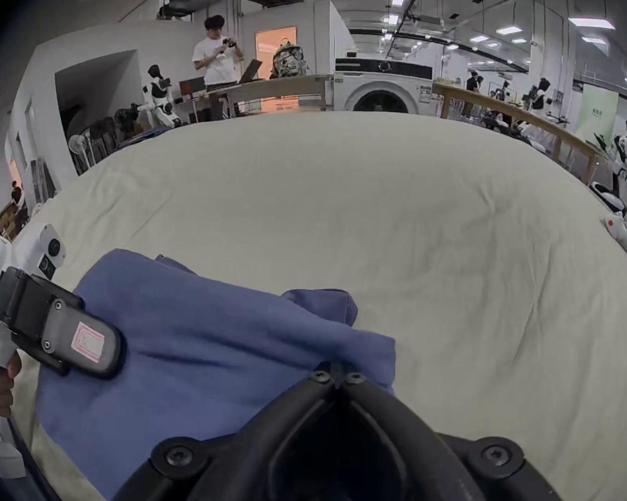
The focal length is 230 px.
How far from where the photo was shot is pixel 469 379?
98mm

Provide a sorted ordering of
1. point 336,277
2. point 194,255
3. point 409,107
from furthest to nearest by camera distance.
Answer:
point 409,107 > point 194,255 > point 336,277

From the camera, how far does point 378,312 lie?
14.3cm

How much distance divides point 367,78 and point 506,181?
3.880 ft

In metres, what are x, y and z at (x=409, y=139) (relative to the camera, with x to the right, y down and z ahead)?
(0.206, -0.249, 0.437)

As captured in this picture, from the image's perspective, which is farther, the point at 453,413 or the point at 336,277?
the point at 336,277

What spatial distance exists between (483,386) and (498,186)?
1.031ft

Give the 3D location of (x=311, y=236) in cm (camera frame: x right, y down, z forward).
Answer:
(-0.2, -1.2, 20.1)

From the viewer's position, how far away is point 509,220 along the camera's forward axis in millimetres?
204

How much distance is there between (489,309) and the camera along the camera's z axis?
0.428 ft

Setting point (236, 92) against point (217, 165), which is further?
point (236, 92)

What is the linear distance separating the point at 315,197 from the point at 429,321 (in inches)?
6.88

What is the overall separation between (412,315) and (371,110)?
1451mm

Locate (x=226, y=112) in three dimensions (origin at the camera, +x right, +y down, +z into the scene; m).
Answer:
(-0.713, -1.095, 1.540)

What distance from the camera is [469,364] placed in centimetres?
10.5

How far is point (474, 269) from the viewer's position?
0.521 feet

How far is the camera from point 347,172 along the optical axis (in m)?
0.298

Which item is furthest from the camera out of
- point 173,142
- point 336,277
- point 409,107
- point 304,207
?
point 409,107

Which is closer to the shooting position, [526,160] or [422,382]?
[422,382]

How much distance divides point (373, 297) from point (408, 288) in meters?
0.028

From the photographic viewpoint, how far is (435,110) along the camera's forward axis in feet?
3.653

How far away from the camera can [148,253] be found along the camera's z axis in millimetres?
204

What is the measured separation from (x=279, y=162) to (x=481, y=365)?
35.7cm
